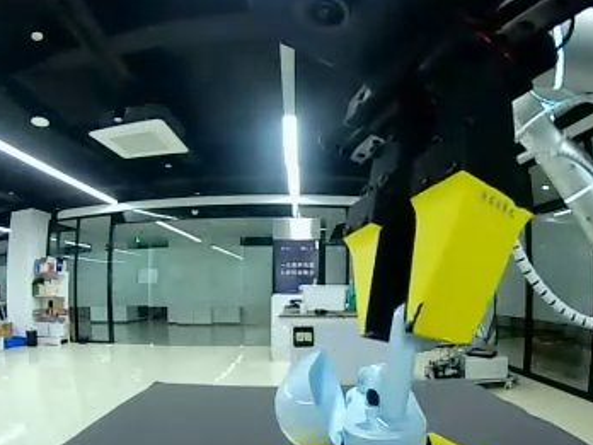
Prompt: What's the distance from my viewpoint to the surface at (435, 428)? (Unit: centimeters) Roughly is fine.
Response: Depth: 39 centimeters.

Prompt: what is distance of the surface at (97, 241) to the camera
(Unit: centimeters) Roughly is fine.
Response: About 562 centimeters from the camera.

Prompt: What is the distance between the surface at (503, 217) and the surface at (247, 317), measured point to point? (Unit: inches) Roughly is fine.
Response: About 208 inches.

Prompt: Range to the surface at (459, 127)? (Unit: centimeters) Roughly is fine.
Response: Estimated at 8 centimeters.

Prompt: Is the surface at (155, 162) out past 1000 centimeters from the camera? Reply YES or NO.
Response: NO

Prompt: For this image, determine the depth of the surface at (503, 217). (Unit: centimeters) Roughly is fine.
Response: I'd say 8 centimeters.

